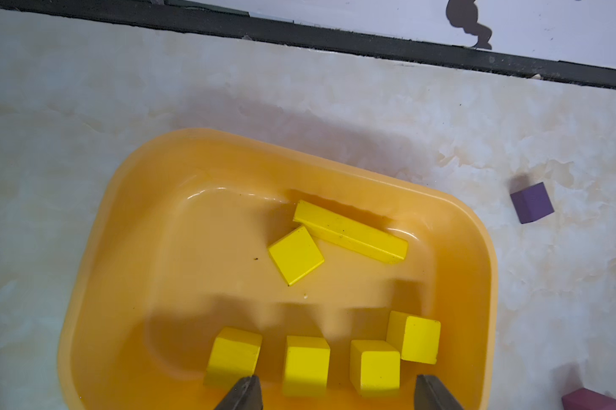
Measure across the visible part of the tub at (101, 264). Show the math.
Physical size ≈ 24.9 cm
Opposite edges: (76, 283), (495, 321)
Apparent size = √((495 - 76)² + (321 - 283)²) = 421 px
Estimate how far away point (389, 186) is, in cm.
18.9
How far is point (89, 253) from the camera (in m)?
0.147
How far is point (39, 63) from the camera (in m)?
0.210
